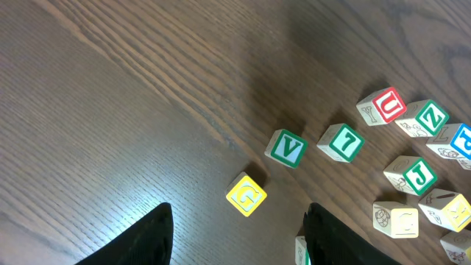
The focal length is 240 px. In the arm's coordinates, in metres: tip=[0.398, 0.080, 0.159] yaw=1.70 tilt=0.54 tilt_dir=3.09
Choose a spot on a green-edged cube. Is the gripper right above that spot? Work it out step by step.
Green-edged cube: at (285, 150)
Going straight down, the gripper lands at: (219, 174)
Error right in the picture ~ 0.063 m
Error up in the picture ~ 0.027 m
Picture right, in the arm's axes = (cos(yaw), sin(yaw)) = (cos(1.70), sin(1.70)) = (-0.129, 0.992)
Picture up, in the arm's axes = (-sin(yaw), cos(yaw)) = (-0.992, -0.129)
Move = error right * picture right + error up * picture up = 0.063 * (-0.129, 0.992) + 0.027 * (-0.992, -0.129) = (-0.035, 0.059) m
Target = tip + move = (0.398, 0.080) + (-0.035, 0.059) = (0.363, 0.139) m
Distance to move = sqrt((-0.035)**2 + 0.059**2) = 0.069 m
Lined up (within 0.02 m)? 0.069 >= 0.02, so no
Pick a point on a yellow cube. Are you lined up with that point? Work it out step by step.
Yellow cube: at (246, 195)
Going straight down, the gripper lands at: (219, 174)
Error right in the picture ~ 0.025 m
Error up in the picture ~ -0.017 m
Picture right, in the arm's axes = (cos(yaw), sin(yaw)) = (cos(1.70), sin(1.70)) = (-0.129, 0.992)
Picture up, in the arm's axes = (-sin(yaw), cos(yaw)) = (-0.992, -0.129)
Move = error right * picture right + error up * picture up = 0.025 * (-0.129, 0.992) + (-0.017) * (-0.992, -0.129) = (0.014, 0.027) m
Target = tip + move = (0.398, 0.080) + (0.014, 0.027) = (0.412, 0.107) m
Distance to move = sqrt(0.014**2 + 0.027**2) = 0.030 m
Lined up (within 0.02 m)? 0.030 >= 0.02, so no
